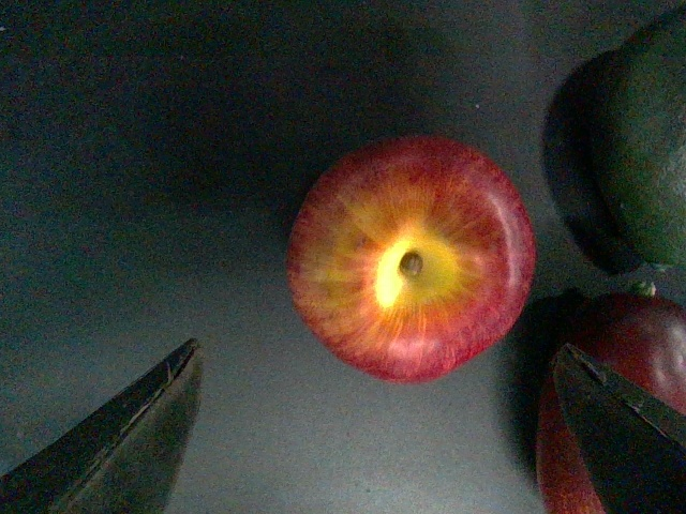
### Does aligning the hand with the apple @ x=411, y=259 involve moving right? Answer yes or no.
yes

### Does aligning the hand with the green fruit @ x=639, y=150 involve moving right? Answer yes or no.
yes

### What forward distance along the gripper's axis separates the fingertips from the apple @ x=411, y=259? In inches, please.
1 inch in the pointing direction.

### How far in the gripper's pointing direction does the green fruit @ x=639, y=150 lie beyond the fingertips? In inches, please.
3 inches or so.

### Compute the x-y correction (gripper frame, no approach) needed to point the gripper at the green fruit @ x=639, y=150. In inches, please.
It's 4 inches to the right and 1 inch up.

